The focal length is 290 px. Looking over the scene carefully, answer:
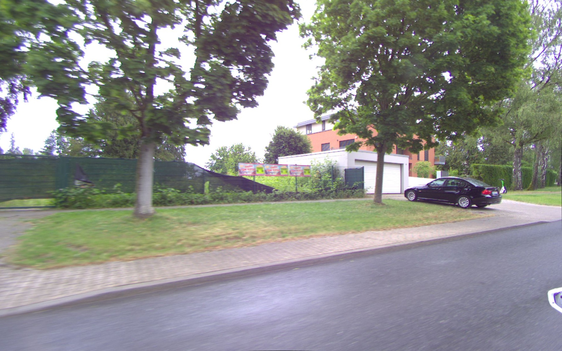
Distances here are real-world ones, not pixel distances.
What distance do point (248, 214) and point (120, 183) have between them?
6067 mm

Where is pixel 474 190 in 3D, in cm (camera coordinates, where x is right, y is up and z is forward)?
(880, -59, 1323)

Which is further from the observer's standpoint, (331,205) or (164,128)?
(331,205)

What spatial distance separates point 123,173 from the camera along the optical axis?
1157 cm

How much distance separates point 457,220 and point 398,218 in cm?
188

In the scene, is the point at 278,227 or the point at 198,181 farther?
the point at 198,181

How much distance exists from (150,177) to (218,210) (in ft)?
7.42

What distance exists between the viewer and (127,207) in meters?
9.62

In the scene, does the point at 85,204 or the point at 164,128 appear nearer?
the point at 164,128

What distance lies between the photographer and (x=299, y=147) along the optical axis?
89.9ft

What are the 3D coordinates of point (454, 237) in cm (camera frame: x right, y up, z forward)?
(425, -144, 715)

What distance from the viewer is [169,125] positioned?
7.39 meters

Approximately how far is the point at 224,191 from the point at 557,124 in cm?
2266

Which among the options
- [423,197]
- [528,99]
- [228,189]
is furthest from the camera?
[528,99]

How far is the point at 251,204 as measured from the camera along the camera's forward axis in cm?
1094

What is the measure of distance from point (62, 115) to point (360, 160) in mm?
18062

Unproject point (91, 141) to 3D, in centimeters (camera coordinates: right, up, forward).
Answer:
(-446, 81, 670)

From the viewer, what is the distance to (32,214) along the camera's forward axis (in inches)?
323

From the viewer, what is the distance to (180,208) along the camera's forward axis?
9.60m

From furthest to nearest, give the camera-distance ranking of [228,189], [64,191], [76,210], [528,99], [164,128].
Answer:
1. [528,99]
2. [228,189]
3. [64,191]
4. [76,210]
5. [164,128]

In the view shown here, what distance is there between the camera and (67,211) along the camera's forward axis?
843cm

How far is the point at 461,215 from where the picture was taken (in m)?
10.4

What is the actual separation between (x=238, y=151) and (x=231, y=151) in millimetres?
3081
